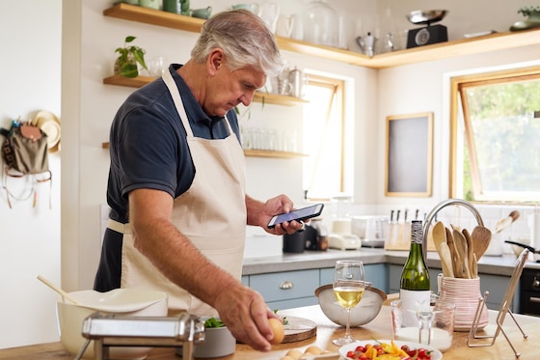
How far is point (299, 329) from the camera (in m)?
2.121
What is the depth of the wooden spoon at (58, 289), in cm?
167.4
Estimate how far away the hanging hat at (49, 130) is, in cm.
577.0
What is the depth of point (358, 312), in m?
2.279
